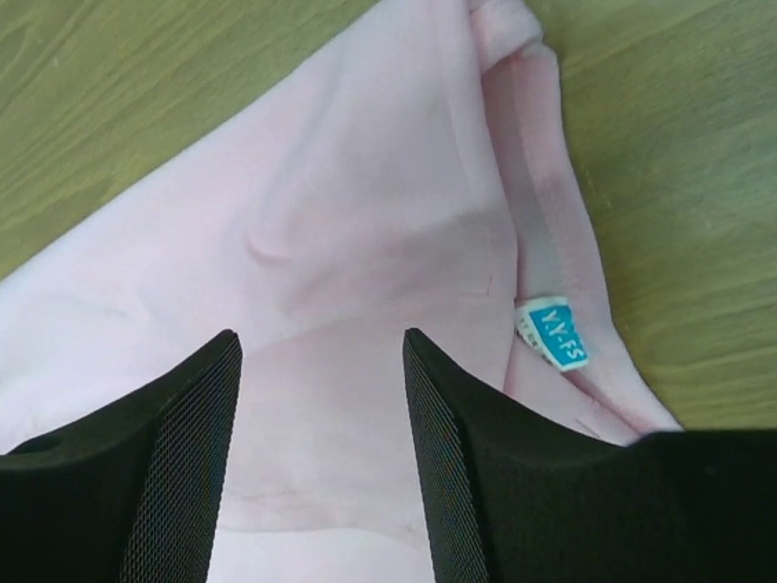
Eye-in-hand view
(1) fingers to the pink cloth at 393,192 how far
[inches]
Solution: ~2.1 inches.
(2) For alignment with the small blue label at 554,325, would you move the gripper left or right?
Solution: Right.
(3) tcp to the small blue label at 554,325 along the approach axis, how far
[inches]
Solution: ~0.6 inches.
